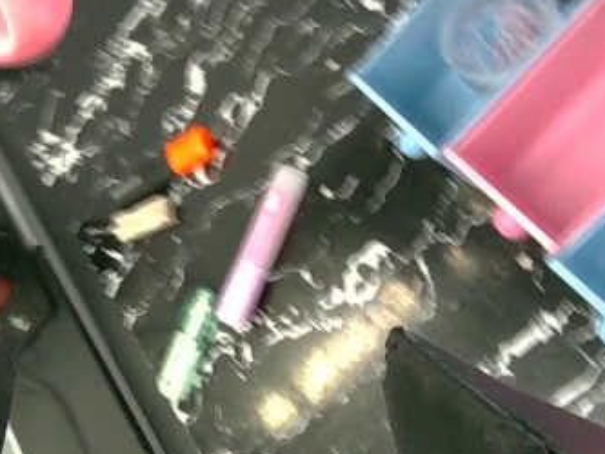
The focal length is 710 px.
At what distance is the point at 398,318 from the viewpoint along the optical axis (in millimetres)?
455

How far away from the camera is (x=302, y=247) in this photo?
0.497 m

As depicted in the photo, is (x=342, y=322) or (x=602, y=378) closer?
(x=602, y=378)

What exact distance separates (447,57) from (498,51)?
26 mm

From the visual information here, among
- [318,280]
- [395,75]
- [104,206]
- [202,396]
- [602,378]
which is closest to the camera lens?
[602,378]

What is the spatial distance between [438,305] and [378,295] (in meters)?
0.039

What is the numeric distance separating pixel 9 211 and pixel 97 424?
0.231 meters

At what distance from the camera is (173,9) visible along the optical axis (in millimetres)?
598

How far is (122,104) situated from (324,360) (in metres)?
0.292

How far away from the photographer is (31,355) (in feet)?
2.009

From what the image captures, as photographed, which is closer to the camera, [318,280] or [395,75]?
[395,75]

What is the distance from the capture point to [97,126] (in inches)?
24.46

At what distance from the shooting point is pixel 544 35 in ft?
1.280

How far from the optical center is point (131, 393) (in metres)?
0.553

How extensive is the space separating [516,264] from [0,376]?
0.344 m

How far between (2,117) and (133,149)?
198mm

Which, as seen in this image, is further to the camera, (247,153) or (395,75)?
(247,153)

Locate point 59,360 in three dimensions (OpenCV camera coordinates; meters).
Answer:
(-0.211, 0.116, 0.594)

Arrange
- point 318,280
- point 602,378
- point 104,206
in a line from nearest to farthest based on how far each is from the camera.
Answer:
1. point 602,378
2. point 318,280
3. point 104,206

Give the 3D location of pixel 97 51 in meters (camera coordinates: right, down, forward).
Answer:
(-0.187, -0.160, 0.637)

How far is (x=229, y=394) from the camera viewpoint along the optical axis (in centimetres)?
50.6

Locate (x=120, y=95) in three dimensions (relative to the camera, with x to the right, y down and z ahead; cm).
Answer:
(-15.9, -11.5, 61.2)

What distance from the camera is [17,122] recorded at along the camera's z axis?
68.2 cm
